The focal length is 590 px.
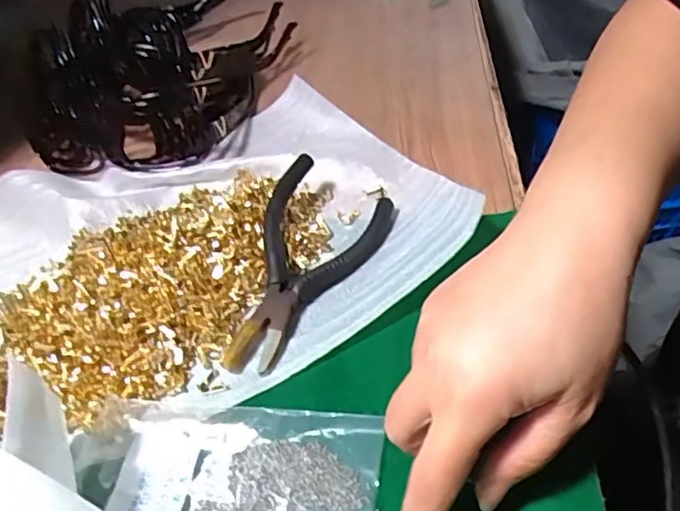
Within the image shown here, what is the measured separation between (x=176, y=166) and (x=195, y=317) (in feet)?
0.495

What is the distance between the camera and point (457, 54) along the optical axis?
543 mm

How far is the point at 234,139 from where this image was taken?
0.491m

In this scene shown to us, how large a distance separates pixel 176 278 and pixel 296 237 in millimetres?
74

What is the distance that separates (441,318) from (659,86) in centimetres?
15.4

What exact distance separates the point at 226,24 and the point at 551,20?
649mm

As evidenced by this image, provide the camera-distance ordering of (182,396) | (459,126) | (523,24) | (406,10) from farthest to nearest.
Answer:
1. (523,24)
2. (406,10)
3. (459,126)
4. (182,396)

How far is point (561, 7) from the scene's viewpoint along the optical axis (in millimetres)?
1049

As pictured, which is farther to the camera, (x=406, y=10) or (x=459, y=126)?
(x=406, y=10)

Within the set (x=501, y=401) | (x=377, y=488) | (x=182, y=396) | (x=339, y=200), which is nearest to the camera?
(x=501, y=401)

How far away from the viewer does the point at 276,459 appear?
0.277 metres

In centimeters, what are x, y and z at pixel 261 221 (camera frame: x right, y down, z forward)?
(-4.9, -2.1, 38.8)

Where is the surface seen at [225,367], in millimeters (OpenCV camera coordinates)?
(-59, 59, 321)

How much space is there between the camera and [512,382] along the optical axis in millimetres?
204

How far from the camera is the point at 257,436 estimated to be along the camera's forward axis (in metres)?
0.286

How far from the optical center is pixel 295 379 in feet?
1.026

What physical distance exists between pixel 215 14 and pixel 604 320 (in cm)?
57.2

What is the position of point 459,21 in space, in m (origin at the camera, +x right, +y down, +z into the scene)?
(0.119, -0.231, 0.584)

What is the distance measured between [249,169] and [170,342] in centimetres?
15.8

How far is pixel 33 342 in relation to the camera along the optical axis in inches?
13.18

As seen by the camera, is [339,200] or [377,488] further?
[339,200]

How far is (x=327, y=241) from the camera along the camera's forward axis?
0.382 metres

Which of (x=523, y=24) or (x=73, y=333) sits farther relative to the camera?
(x=523, y=24)
